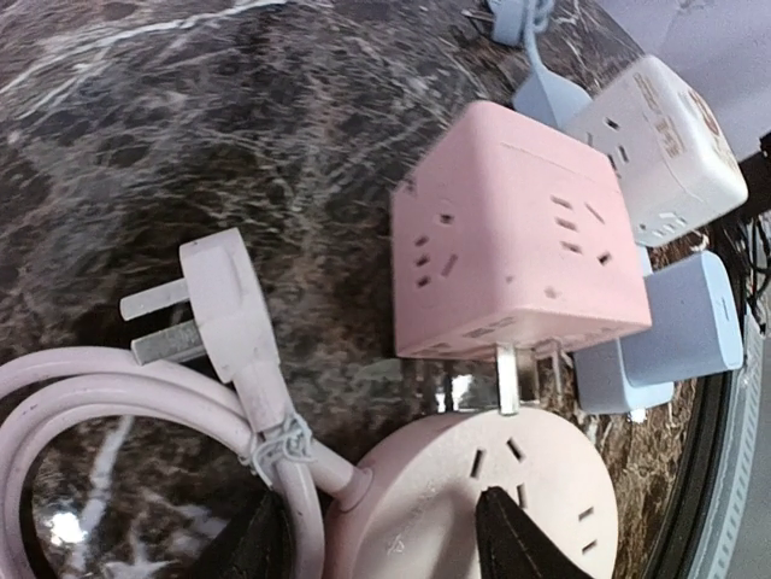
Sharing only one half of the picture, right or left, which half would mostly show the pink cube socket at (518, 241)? right
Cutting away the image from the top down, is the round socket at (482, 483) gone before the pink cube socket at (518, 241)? no
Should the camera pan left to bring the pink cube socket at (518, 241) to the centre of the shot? no
